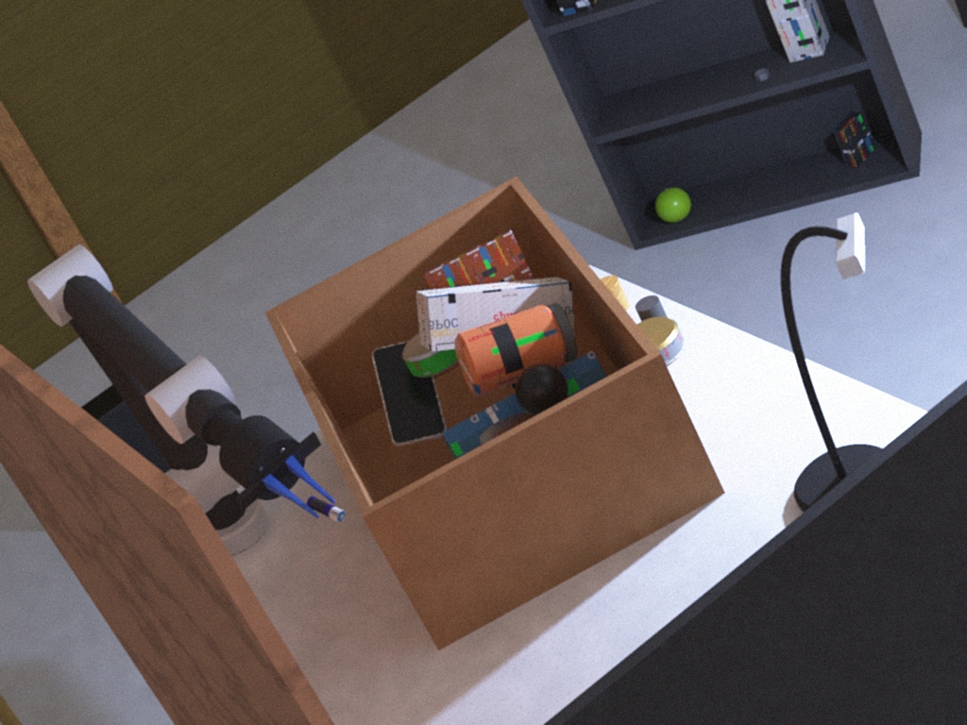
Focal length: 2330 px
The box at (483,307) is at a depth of three hundred centimetres.
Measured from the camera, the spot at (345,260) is five hundred forty-one centimetres away.
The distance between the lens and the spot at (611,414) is two hundred seventy-five centimetres.
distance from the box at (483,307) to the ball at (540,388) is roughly eighteen centimetres
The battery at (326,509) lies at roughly two hundred sixty-nine centimetres from the camera.
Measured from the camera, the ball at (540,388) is two hundred eighty-eight centimetres away.
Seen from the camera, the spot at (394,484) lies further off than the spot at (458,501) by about forty-two centimetres.
